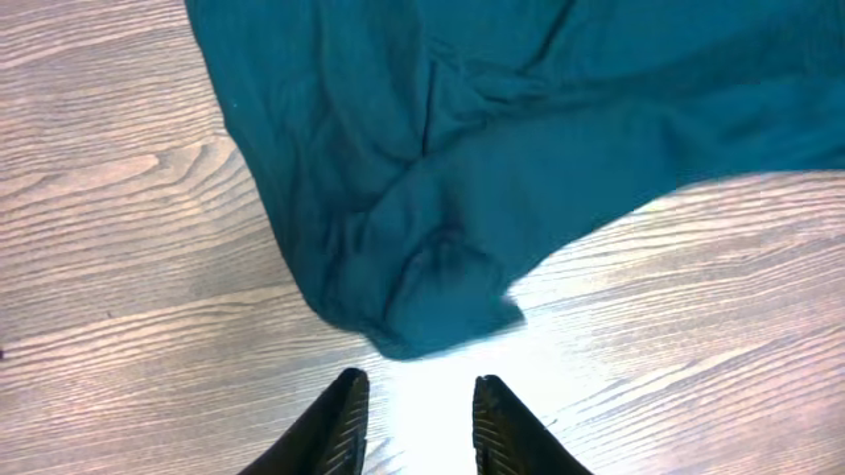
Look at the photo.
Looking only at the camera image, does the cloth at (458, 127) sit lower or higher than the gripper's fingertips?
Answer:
higher
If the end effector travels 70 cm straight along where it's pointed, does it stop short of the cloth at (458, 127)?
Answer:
nope
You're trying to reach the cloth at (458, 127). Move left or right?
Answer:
right
